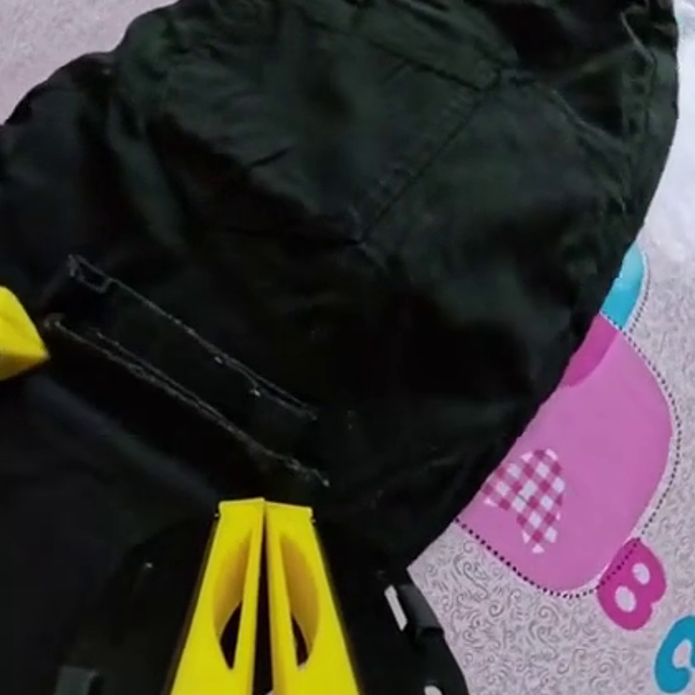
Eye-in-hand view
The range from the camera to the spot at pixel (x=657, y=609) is 20 cm.
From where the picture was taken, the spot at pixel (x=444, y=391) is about 19 cm away.
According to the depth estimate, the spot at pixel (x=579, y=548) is 20 cm from the camera.
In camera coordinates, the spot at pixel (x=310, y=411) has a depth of 19 cm.
